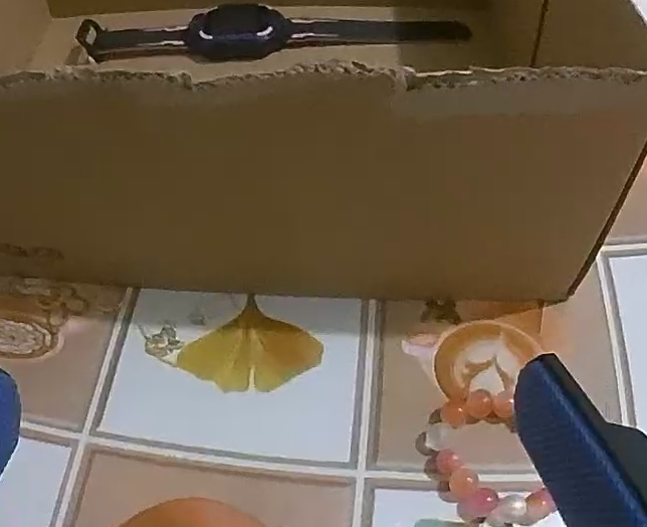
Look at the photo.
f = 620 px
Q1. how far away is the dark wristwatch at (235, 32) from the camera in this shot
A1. 32.5 centimeters

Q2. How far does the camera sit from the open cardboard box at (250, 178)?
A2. 17.9 centimeters

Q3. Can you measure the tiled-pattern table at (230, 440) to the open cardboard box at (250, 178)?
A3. 9.1 centimeters

